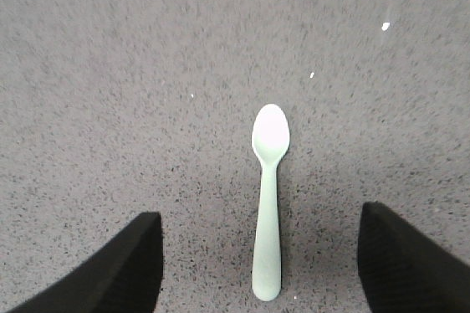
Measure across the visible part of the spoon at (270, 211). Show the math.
Actual size ≈ 16.2 cm
Edges: (270, 104), (270, 300)
Size in the image = 300 − 104 = 196 px
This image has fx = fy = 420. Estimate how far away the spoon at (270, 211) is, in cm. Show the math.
Distance = focal length × actual size ÷ size in the image = 420 × 16.2 ÷ 196 = 34.7 cm
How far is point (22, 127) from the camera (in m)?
0.412
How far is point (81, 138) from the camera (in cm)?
39.9
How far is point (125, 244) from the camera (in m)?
0.094
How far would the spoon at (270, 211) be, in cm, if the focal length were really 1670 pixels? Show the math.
Distance = focal length × actual size ÷ size in the image = 1670 × 16.2 ÷ 196 = 138.0 cm
